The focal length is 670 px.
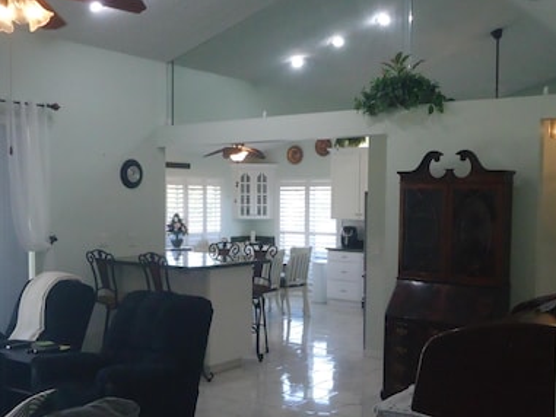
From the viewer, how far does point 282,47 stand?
677 centimetres

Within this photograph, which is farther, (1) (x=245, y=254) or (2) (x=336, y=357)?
(1) (x=245, y=254)

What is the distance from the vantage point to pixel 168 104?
7261 millimetres

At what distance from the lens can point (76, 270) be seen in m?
6.33

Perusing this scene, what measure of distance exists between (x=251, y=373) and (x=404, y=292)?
158 cm

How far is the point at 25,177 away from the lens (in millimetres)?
5627

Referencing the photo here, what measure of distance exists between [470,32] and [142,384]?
405 centimetres

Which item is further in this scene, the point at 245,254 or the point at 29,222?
the point at 245,254

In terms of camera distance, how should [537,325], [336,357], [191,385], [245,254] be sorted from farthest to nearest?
[245,254] > [336,357] > [191,385] > [537,325]

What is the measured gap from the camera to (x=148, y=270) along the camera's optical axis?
19.8 ft

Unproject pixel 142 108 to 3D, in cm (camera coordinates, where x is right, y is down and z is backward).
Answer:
(-141, -103, -699)

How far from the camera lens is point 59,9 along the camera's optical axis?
560 centimetres

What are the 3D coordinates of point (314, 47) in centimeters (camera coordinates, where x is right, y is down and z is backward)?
(35, -156, -661)

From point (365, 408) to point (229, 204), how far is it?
6878mm

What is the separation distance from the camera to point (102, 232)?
6.57 metres

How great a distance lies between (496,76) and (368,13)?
1.30 metres

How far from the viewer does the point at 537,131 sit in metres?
5.28

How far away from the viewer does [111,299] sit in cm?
612

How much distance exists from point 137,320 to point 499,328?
8.24ft

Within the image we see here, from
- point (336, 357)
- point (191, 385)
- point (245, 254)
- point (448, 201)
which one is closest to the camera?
point (191, 385)

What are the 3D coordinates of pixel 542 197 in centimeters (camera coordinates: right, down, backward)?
(207, -8, -529)

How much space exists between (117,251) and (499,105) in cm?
385

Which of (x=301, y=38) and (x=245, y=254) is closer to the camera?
(x=301, y=38)
